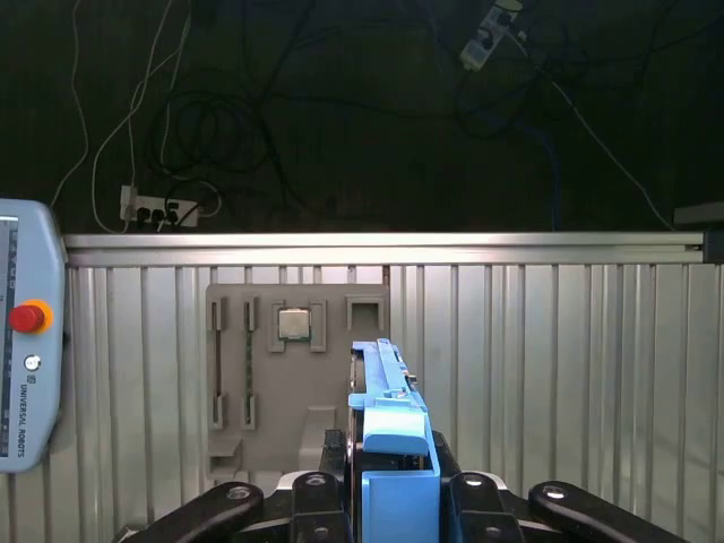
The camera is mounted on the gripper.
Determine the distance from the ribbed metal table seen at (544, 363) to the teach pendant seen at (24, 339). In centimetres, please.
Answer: Best guess: 58.5 centimetres.
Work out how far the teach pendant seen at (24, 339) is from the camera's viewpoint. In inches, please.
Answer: Maybe 18.7 inches.
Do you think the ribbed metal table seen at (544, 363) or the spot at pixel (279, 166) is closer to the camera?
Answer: The ribbed metal table seen at (544, 363) is closest.
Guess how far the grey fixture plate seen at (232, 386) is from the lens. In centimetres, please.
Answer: 51.0 centimetres from the camera.
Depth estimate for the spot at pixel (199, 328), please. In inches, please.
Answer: Looks like 20.4 inches.
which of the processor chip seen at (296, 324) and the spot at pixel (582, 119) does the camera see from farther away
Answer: The spot at pixel (582, 119) is further away.
